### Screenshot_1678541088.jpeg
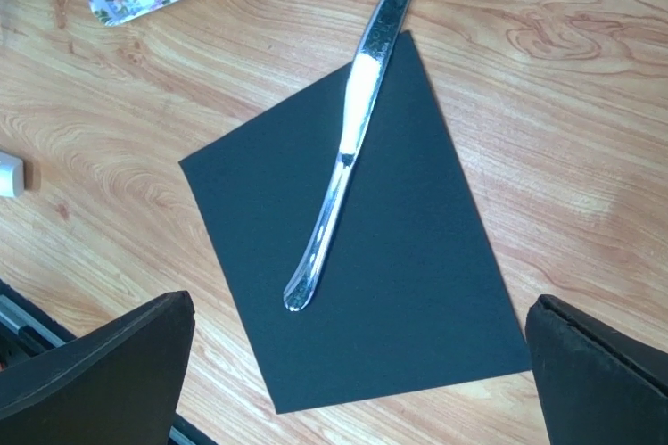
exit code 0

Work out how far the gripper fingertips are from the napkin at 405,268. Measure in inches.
7.9 inches.

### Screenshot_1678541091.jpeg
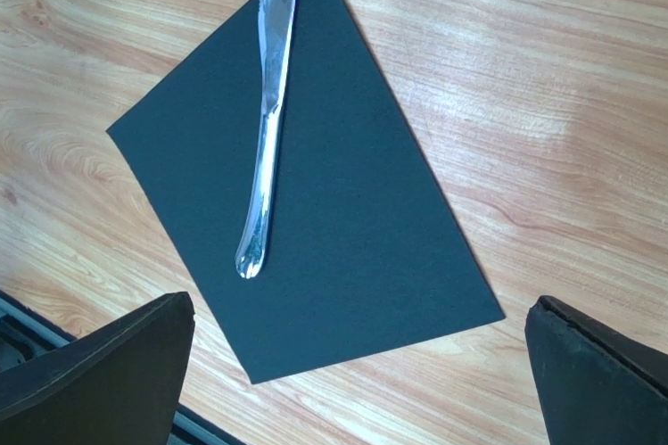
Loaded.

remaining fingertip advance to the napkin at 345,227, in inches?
4.8 inches.

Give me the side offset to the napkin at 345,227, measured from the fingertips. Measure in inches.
0.3 inches to the left.

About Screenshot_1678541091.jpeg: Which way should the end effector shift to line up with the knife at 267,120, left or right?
Left.

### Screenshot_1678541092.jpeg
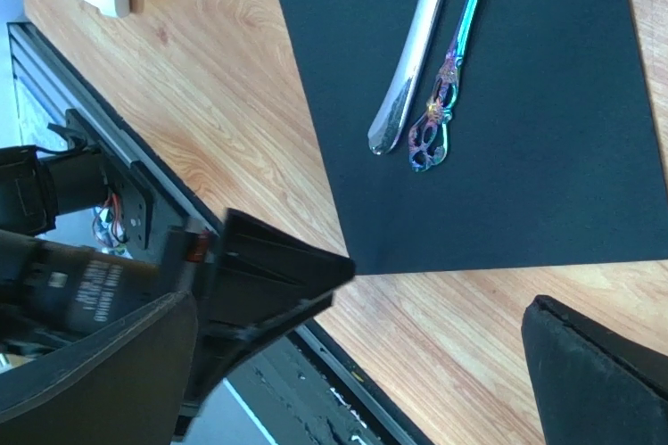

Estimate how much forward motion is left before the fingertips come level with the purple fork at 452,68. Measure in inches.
6.1 inches.

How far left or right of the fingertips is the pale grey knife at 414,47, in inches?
1.1 inches to the right.

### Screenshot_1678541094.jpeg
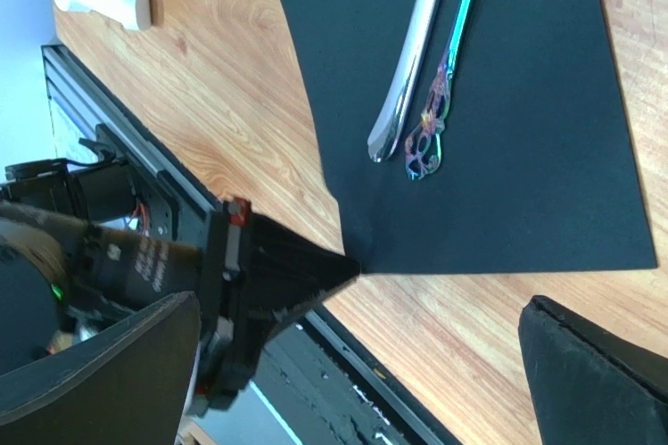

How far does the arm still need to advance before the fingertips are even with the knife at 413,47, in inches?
7.0 inches.

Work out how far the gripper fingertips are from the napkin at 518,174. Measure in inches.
5.9 inches.

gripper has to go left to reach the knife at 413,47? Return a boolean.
False

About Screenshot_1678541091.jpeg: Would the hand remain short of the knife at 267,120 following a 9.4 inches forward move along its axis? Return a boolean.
False

